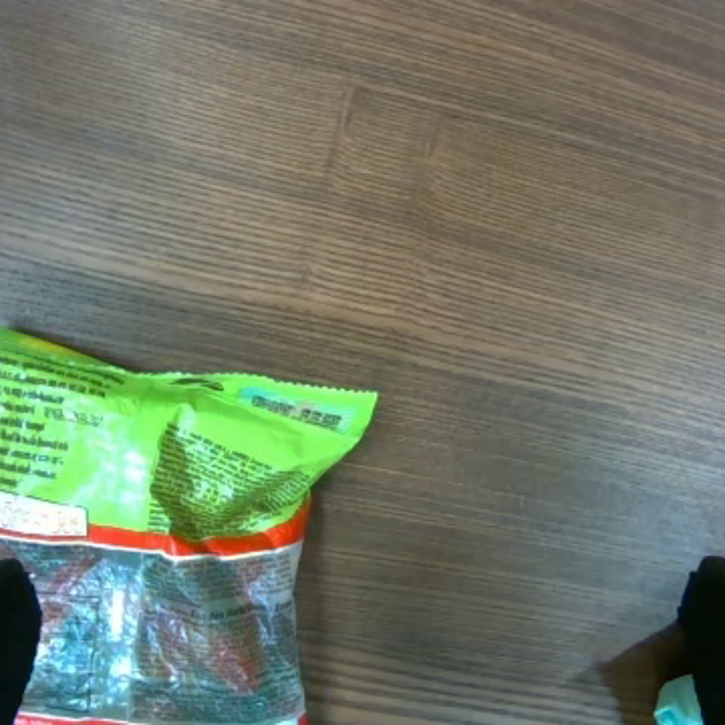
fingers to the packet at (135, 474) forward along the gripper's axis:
10.4 centimetres
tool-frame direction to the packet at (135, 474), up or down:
down
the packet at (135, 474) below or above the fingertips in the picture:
above
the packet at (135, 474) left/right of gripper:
left
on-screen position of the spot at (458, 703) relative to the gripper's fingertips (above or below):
below
